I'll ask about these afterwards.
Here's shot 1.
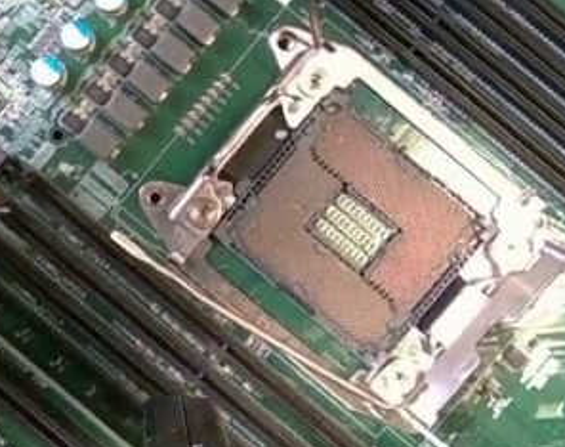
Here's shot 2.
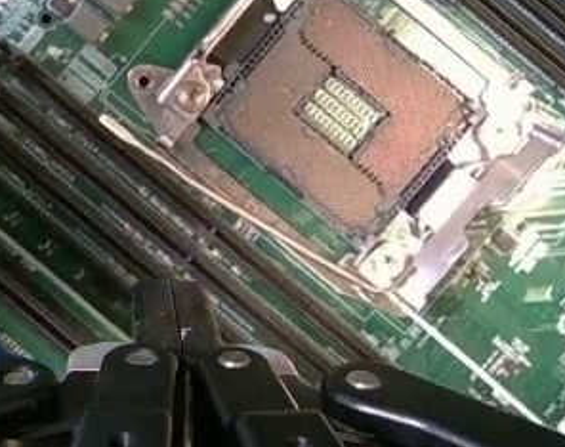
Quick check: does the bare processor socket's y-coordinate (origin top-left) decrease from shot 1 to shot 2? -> yes
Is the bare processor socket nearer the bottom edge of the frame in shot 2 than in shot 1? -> no
